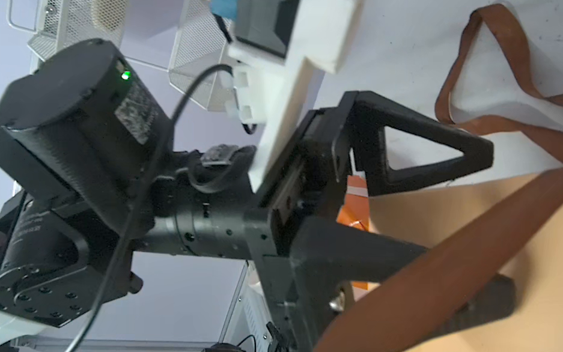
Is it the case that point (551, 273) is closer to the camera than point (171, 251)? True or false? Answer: true
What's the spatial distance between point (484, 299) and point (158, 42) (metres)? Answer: roughly 0.571 meters
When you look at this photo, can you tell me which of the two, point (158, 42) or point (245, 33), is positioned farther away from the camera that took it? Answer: point (158, 42)
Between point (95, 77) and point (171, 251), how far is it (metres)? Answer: roughly 0.092 meters
